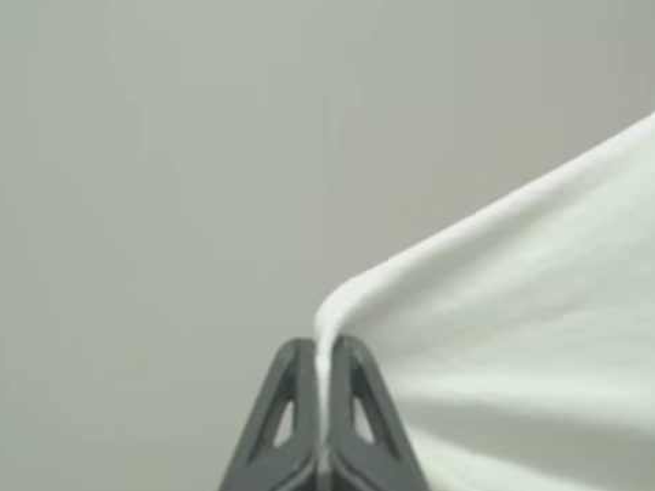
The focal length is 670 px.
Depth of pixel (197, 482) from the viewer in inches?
around 22.0 inches
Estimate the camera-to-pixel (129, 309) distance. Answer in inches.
around 20.8 inches
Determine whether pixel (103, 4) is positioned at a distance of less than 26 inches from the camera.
yes
